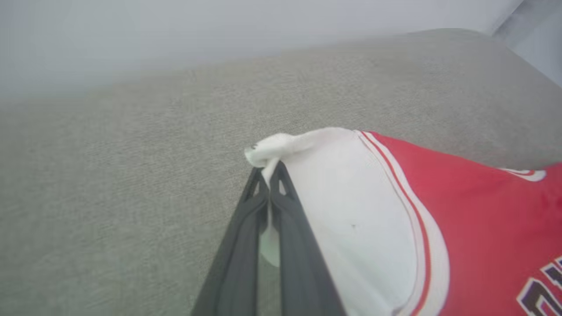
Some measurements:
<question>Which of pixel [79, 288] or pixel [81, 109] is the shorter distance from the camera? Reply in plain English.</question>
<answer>pixel [79, 288]</answer>
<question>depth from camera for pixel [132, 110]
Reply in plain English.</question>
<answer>The camera is 22.2 cm from pixel [132, 110].</answer>
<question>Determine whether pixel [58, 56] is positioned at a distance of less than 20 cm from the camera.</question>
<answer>nope</answer>
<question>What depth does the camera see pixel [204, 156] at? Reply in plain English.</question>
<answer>Looks like 19.5 cm.</answer>
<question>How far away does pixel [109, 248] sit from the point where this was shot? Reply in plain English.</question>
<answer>I'd estimate 14.8 cm.</answer>
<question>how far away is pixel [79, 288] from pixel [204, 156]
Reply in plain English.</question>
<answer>That's roughly 12.4 cm.</answer>
